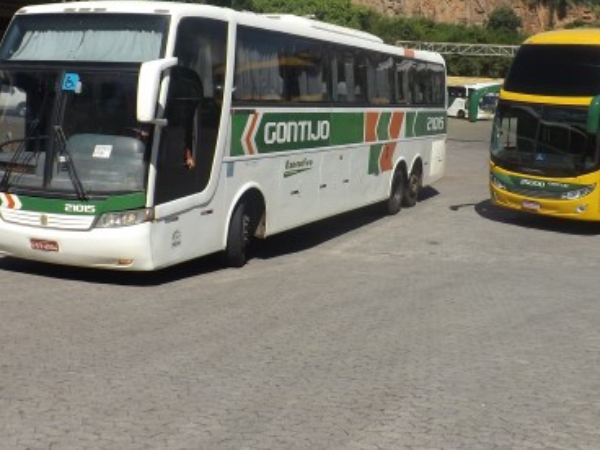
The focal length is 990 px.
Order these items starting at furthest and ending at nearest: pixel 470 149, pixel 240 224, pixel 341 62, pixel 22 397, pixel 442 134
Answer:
pixel 470 149 → pixel 442 134 → pixel 341 62 → pixel 240 224 → pixel 22 397

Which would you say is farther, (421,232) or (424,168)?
(424,168)

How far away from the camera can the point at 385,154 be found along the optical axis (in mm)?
18600

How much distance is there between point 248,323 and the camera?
375 inches

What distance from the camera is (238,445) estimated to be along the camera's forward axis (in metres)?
6.00

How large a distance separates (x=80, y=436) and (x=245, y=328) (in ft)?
10.8

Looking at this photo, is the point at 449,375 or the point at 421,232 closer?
the point at 449,375

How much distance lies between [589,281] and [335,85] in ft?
17.5

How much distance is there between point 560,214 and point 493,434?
39.9ft

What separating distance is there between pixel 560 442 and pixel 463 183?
68.4 ft

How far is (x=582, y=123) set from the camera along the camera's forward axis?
17499 millimetres

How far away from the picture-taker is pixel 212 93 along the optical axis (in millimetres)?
11930

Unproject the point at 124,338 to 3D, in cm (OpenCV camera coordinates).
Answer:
(-153, 99, 880)

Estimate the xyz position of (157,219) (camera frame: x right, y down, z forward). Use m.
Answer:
(-1.57, -0.07, 11.00)

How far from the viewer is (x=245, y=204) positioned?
13106 millimetres

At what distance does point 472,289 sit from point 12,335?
553 centimetres

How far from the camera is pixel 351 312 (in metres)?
10.2

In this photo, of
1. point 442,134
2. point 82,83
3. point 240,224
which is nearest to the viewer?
point 82,83

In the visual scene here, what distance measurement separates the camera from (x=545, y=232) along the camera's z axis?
60.0 ft

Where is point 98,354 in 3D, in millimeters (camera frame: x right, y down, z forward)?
(-1626, 1045, 8167)

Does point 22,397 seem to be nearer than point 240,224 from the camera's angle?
Yes

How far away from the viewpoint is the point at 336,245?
623 inches

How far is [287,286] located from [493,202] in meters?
8.40
